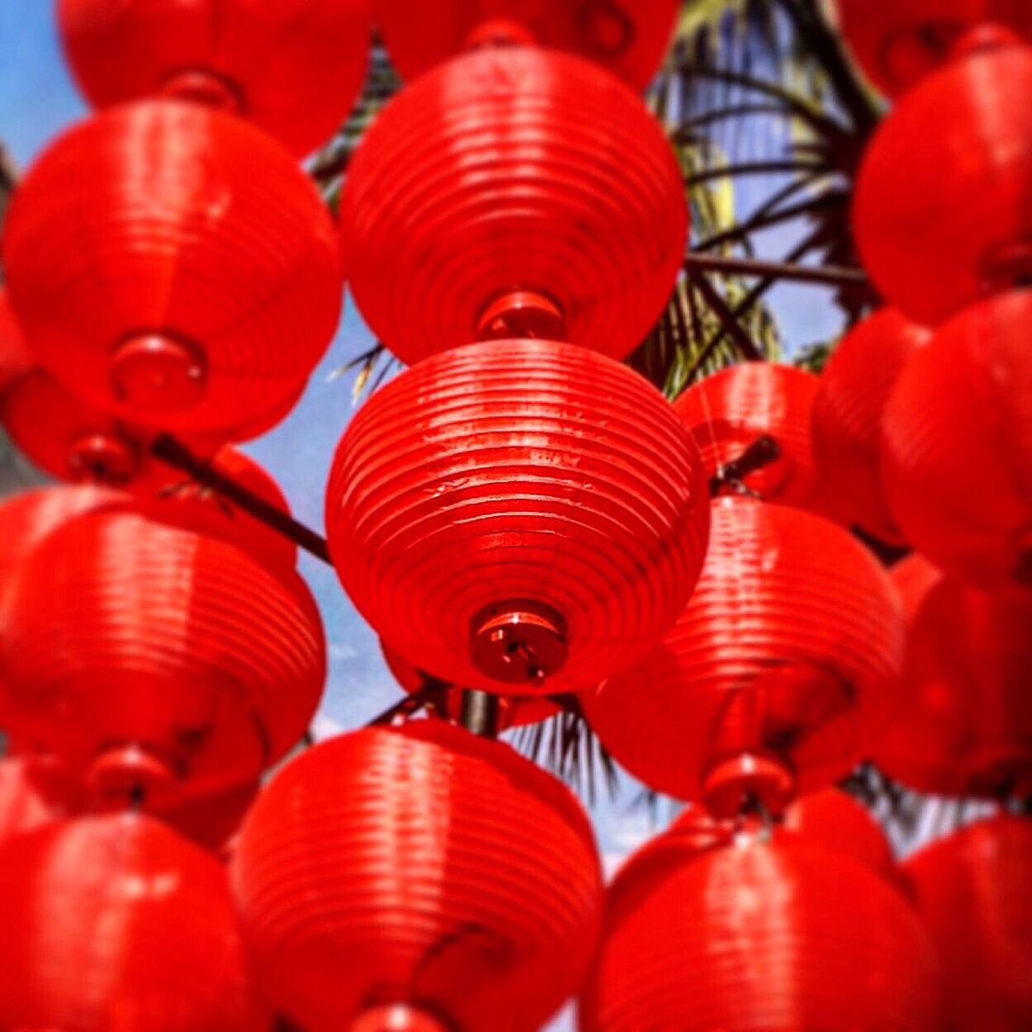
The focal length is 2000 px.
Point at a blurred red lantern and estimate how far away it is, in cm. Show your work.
Position in the image: (518, 514)
Opposite edges: (326, 502), (707, 529)
Apparent span = √((707 − 326)² + (529 − 502)²) = 382 px
Physical span ≈ 35.0 cm
Distance = focal length × physical span ÷ apparent span = 2000 × 35.0 ÷ 382 = 183.2 cm
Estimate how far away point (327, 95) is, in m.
2.65
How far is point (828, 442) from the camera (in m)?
2.56
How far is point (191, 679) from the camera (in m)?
2.19
